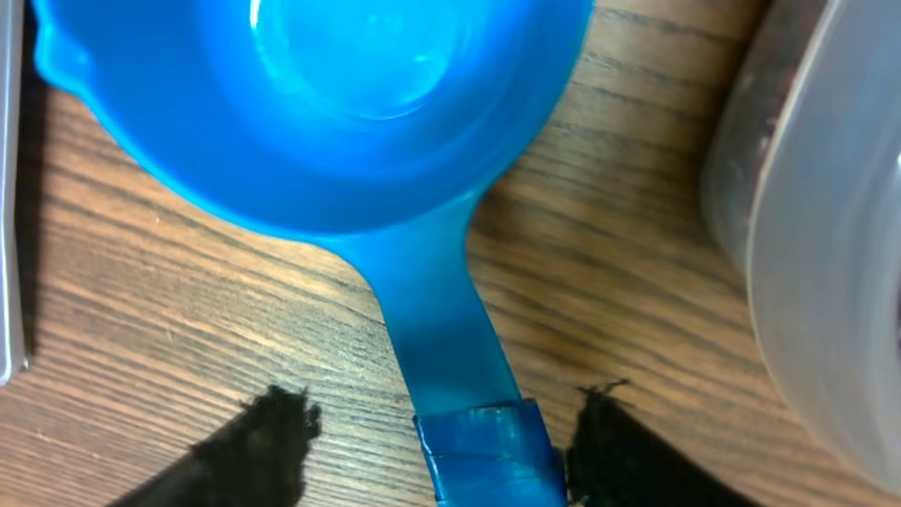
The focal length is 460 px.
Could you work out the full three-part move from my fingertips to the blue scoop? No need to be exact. left by 3 centimetres, up by 5 centimetres and forward by 4 centimetres
